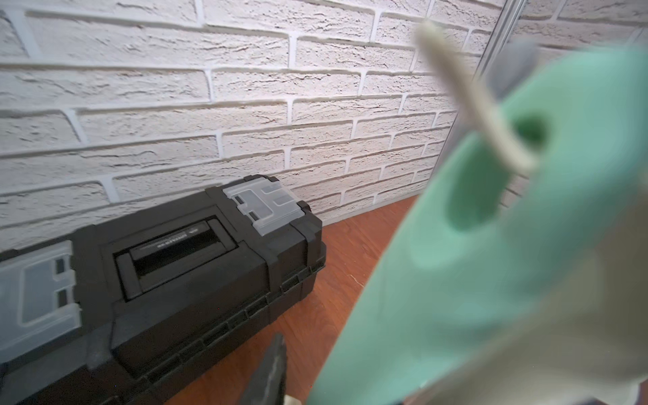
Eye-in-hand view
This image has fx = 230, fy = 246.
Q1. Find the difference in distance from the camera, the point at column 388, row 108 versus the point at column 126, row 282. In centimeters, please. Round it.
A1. 30 cm.

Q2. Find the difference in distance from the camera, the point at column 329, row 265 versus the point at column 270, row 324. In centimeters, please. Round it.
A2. 11 cm.

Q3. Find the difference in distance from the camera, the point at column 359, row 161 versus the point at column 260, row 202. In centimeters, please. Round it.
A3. 23 cm.

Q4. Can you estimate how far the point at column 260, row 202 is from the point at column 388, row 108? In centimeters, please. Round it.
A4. 39 cm.

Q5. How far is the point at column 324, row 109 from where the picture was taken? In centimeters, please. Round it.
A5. 47 cm.

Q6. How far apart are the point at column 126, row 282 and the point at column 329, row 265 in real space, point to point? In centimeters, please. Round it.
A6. 36 cm.

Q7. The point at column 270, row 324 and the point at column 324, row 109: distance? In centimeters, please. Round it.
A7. 40 cm.

